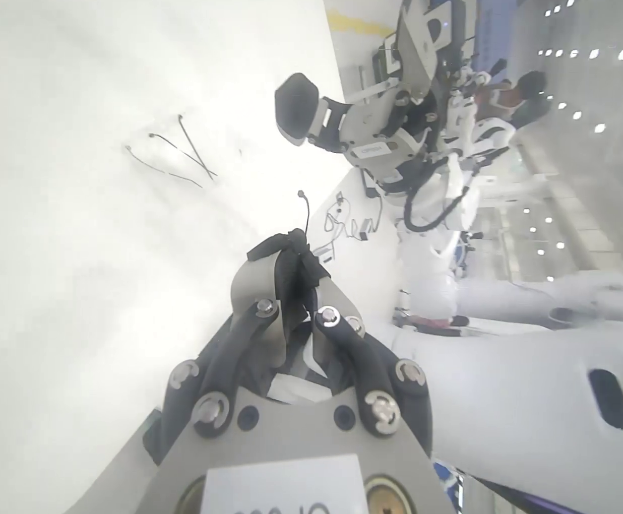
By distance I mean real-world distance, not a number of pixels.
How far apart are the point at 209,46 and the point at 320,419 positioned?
0.489m

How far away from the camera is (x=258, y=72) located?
1.390 ft

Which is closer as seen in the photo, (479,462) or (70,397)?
(70,397)

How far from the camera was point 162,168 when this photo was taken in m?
0.287

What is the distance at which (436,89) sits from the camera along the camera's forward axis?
16.6 centimetres

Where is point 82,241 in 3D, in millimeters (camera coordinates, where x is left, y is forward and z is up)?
(240, 225, 16)

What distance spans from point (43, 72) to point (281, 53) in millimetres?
425

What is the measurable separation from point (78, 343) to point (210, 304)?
0.152m

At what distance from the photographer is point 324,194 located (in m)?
0.648

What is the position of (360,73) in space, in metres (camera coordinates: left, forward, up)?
(-0.521, 2.497, 2.010)

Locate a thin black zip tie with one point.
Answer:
(308, 209)

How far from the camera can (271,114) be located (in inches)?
17.99

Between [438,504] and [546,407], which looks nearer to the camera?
[438,504]

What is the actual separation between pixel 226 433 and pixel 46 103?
0.332 metres

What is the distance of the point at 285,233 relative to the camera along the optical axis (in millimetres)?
502

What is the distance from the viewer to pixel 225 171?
0.368m

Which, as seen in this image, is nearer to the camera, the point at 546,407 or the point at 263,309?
the point at 263,309

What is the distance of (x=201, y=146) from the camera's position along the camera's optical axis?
13.08 inches
